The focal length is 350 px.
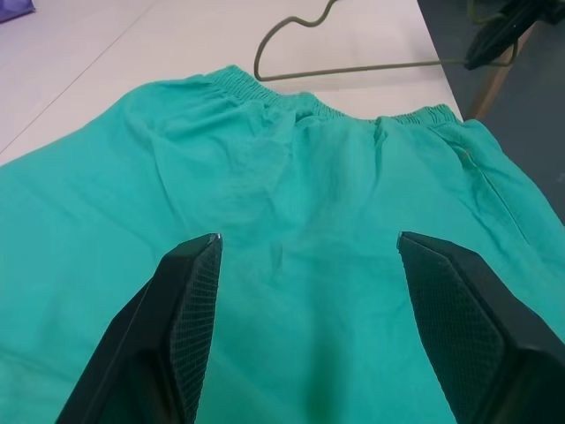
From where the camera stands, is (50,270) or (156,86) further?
(156,86)

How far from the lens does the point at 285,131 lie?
257 mm

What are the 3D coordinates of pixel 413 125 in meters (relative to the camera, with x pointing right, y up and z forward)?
(0.100, 0.068, 0.267)

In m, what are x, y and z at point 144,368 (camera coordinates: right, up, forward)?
(-0.024, -0.026, 0.059)

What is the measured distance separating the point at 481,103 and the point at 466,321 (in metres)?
0.723

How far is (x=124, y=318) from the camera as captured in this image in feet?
0.215

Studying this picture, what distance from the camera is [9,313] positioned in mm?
165

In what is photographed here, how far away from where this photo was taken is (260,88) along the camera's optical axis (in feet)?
0.977

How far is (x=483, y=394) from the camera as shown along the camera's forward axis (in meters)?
0.065

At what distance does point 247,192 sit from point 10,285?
0.135 meters

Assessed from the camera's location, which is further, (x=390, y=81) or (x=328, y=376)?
(x=390, y=81)

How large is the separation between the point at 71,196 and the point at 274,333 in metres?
0.155

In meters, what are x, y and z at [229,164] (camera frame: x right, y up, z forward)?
(-0.037, 0.034, 0.237)

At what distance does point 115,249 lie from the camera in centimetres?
19.0

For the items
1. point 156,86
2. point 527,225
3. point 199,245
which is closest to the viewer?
point 199,245

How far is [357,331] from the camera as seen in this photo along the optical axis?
0.164 meters

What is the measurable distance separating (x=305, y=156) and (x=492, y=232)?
12.8cm

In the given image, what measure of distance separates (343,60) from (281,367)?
0.329 meters

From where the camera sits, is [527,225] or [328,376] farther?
[527,225]

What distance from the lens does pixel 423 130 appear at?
0.262m

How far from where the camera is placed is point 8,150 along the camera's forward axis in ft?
0.860

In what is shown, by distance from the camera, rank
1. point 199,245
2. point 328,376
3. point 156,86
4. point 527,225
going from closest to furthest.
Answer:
1. point 199,245
2. point 328,376
3. point 527,225
4. point 156,86

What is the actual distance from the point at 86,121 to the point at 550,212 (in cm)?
34.7
